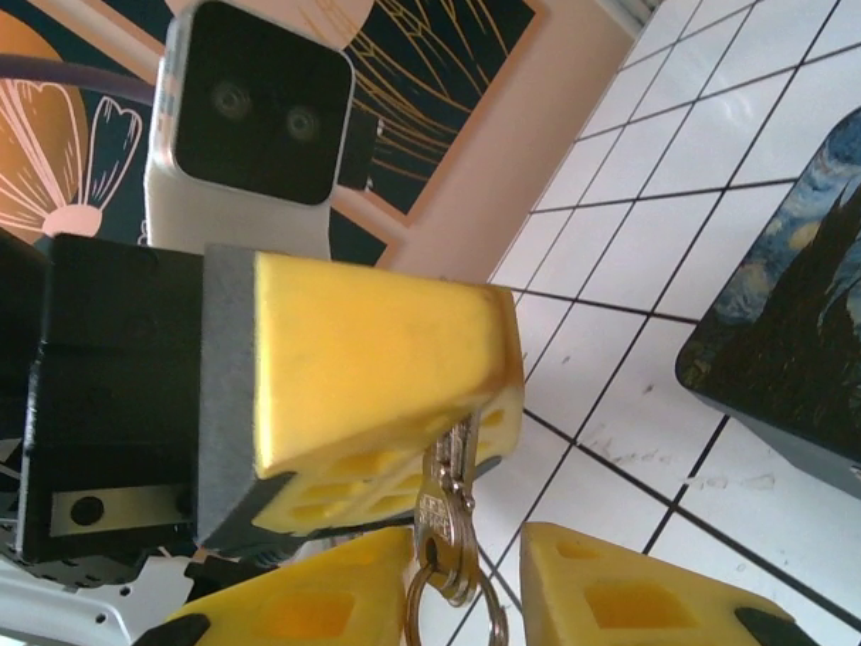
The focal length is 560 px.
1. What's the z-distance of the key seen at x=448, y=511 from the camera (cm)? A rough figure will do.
8
